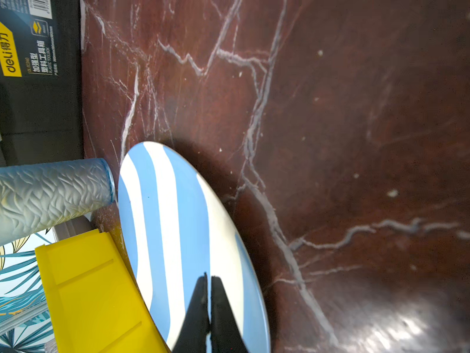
Would a sideways shift to the camera's left take the gripper away from or toward the translucent tumbler?
Toward.
If you covered the right half of this photo with your hand, would most of the translucent tumbler still be visible?
Yes.
